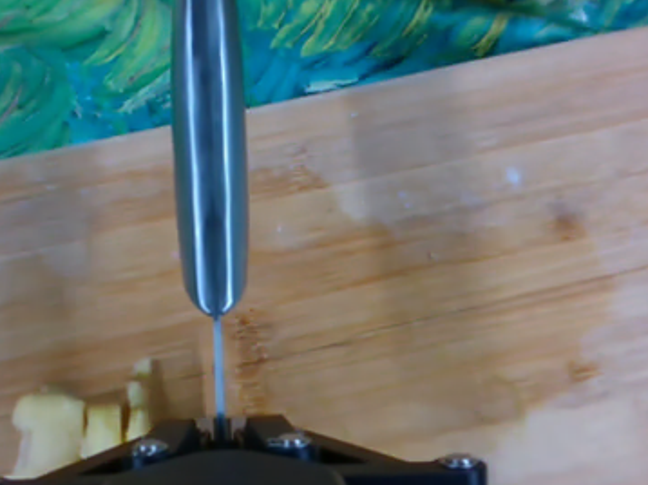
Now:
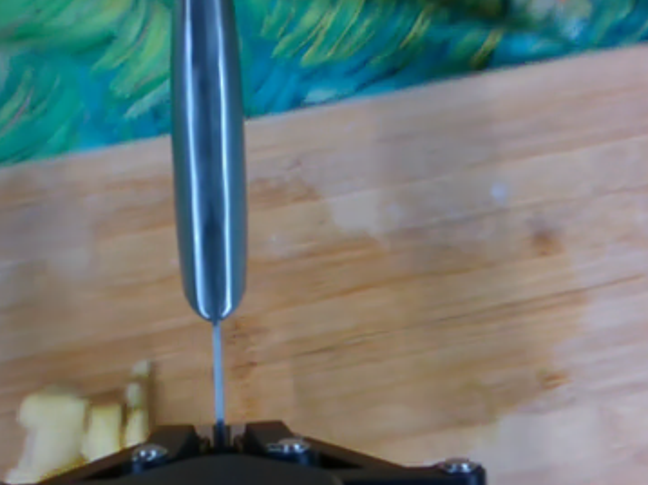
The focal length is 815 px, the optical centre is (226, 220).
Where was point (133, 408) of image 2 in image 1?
[133, 408]
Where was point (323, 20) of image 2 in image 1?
[322, 9]
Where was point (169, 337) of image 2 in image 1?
[172, 334]
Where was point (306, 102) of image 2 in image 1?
[308, 91]
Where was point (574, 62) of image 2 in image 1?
[585, 43]
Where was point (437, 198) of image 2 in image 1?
[449, 183]
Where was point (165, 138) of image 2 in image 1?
[164, 129]
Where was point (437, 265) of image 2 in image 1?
[452, 253]
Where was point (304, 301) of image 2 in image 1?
[313, 294]
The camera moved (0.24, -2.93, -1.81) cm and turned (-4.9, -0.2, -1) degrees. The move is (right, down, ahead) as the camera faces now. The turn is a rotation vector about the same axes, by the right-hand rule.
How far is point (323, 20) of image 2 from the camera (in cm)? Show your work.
Same point in image 1: (322, 9)
Lens distortion: small
Without the rotation = (322, 9) rotated by (4.9, 0.2, 1) degrees = (332, -66)
Disparity in y = -66 − 20 = -86 px
Pixels from centre = -66 − 220 = -286 px
Depth = (focal length × move down − pixels from centre × move ahead) ÷ disparity = (815 × (-2.93) − (-286) × (-1.81)) ÷ (-86) = (-2387.95 − 517.66) ÷ (-86) = -2905.61 ÷ (-86) = 33.8 cm
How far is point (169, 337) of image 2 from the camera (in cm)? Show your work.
Same point in image 1: (172, 334)
Lens distortion: small
Without the rotation = (172, 334) rotated by (4.9, 0.2, 1) degrees = (174, 263)
Disparity in y = 263 − 337 = -74 px
Pixels from centre = 263 − 220 = 43 px
Depth = (focal length × move down − pixels from centre × move ahead) ÷ disparity = (815 × (-2.93) − 43 × (-1.81)) ÷ (-74) = (-2387.95 − (-77.83)) ÷ (-74) = -2310.12 ÷ (-74) = 31.2 cm
